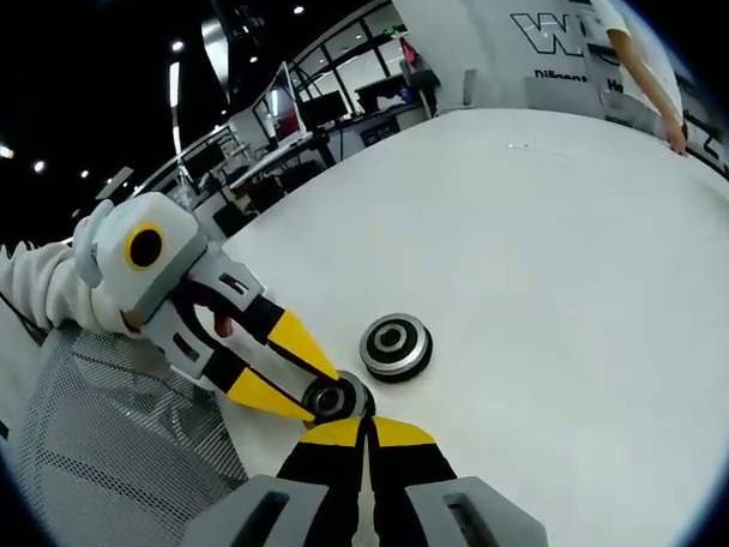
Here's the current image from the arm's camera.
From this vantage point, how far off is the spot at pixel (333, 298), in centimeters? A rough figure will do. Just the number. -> 22
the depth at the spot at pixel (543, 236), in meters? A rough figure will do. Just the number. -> 0.18
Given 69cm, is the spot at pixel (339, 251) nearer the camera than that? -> Yes
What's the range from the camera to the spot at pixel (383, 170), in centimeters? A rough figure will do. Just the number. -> 45
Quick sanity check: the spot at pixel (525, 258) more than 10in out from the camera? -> No
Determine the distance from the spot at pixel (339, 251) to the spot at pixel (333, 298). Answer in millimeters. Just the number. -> 73
